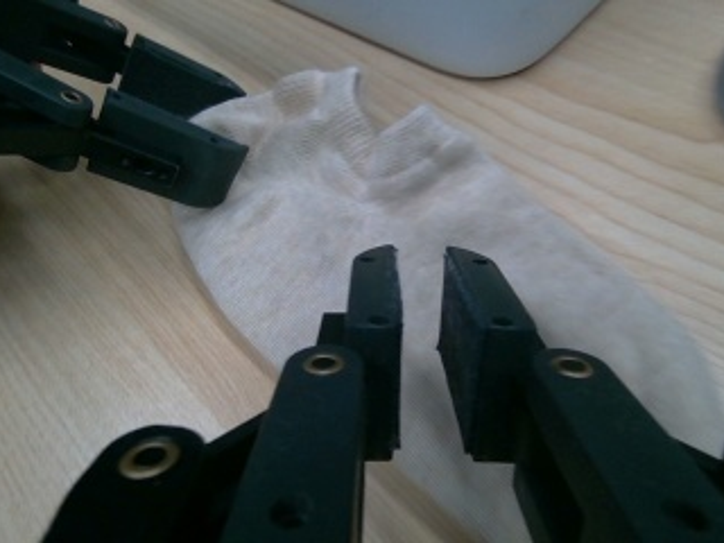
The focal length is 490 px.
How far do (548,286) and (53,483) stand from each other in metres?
0.138

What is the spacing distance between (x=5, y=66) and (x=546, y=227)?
0.140 metres

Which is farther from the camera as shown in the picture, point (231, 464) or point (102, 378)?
point (102, 378)

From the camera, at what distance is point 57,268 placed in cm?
17.0

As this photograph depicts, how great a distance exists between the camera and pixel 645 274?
134 mm

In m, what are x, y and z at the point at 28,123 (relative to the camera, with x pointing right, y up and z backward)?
(-0.079, 0.035, -0.119)

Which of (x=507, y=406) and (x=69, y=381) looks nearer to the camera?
(x=507, y=406)

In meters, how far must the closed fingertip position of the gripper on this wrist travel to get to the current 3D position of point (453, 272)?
0.026

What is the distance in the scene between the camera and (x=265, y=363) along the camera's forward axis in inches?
5.34

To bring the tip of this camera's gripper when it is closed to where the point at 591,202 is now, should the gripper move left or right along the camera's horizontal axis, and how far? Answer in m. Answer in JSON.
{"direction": "right", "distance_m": 0.058}

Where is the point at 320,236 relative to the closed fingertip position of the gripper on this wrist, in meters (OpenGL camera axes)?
(-0.025, 0.017, -0.033)

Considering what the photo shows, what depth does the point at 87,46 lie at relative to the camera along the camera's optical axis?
0.166 m

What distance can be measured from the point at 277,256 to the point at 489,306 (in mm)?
83

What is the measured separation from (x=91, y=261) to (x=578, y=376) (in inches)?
6.32

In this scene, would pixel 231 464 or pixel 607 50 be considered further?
pixel 607 50

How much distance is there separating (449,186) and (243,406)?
83 millimetres

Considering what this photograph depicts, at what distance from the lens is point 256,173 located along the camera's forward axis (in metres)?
0.160

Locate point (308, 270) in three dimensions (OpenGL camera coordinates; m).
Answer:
(-0.015, 0.000, -0.140)

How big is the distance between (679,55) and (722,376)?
12.2 cm

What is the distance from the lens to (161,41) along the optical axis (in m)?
0.233

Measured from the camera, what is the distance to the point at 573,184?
153mm

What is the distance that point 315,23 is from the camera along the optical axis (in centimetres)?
22.0

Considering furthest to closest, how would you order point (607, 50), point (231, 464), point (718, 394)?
point (607, 50) > point (718, 394) > point (231, 464)

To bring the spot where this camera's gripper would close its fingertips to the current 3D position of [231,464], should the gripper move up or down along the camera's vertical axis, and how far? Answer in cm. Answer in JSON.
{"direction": "down", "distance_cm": 1.7}

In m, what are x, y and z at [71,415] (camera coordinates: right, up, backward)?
(-0.082, -0.041, -0.141)

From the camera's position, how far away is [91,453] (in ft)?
0.442

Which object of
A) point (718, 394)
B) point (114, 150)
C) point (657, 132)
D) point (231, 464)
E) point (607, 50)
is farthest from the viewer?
point (607, 50)
